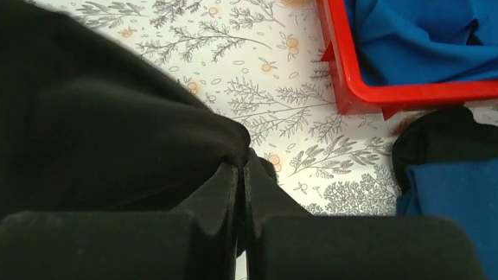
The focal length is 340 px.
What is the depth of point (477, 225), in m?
0.266
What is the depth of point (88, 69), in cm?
25.4
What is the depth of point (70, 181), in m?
0.240
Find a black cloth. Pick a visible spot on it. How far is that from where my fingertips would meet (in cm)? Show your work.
Where the fingertips would meet: at (241, 156), depth: about 14.9 cm
Black cloth: at (447, 135), depth: about 30.9 cm
Ahead = object depth - fingertip depth = 30.9 - 14.9 = 16.0 cm
Right of the fingertips: about 18.7 cm
Down from the fingertips: about 0.2 cm
Total distance = sqrt(ahead^2 + right^2 + down^2) = sqrt(16.0^2 + 18.7^2 + 0.2^2) = 24.6 cm
